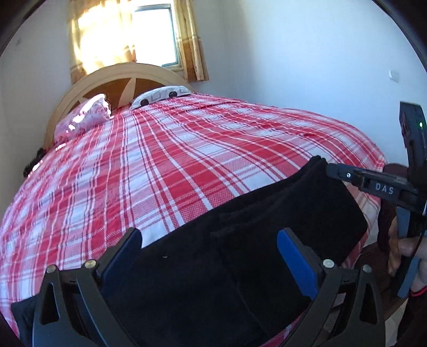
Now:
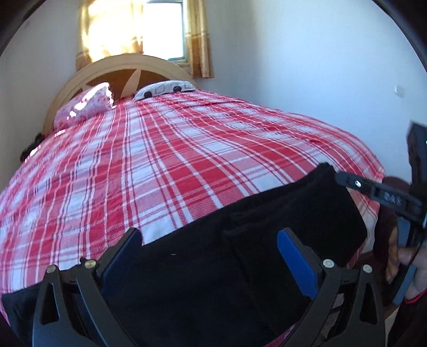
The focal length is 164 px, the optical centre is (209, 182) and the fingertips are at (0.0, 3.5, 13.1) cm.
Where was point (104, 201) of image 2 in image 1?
[104, 210]
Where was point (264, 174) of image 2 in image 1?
[255, 173]
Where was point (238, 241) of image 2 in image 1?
[226, 242]
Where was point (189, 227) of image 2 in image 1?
[180, 230]
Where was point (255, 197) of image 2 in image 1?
[245, 196]
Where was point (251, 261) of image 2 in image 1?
[241, 262]
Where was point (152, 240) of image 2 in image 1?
[146, 245]
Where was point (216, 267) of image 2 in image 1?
[207, 268]
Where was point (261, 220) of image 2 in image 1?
[250, 219]
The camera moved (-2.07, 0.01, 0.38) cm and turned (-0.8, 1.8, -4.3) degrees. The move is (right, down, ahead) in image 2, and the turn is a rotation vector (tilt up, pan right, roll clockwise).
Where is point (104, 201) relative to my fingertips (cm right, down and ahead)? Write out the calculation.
Match in image 1: (104, 210)
Lens distortion: too large to triangulate
Depth ≈ 24.5 cm
Right of the camera ≈ -18.4 cm
Down from the camera ≈ 3.3 cm
From the fingertips = (right, down, depth) - fingertips = (-18.4, 3.3, 24.5) - (0.0, 3.5, 13.1) = (-18.4, -0.2, 11.4) cm
Would closing now pinch that exact spot? no
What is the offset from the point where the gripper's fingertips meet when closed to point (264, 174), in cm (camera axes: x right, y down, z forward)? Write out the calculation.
Match in image 1: (255, 173)
Lens distortion: small
Corrected for the turn = (255, 173) rotated by (0.8, -1.8, 4.3) degrees = (250, 174)
Disparity in x = 250 - 264 = -14 px
Pixels from centre = 250 - 209 = 41 px
Depth = (focal length × move right - pixels from centre × move ahead) / disparity = (164 × (-2.07) - 41 × 0.38) / (-14) = (-339.48 - 15.58) / (-14) = -355.06 / (-14) = 25.4 cm
Right of the camera ≈ 8.9 cm
Down from the camera ≈ -1.2 cm
From the fingertips = (right, down, depth) - fingertips = (8.9, -1.2, 25.4) - (0.0, 3.5, 13.1) = (8.9, -4.7, 12.3) cm
Would closing now pinch that exact spot? no
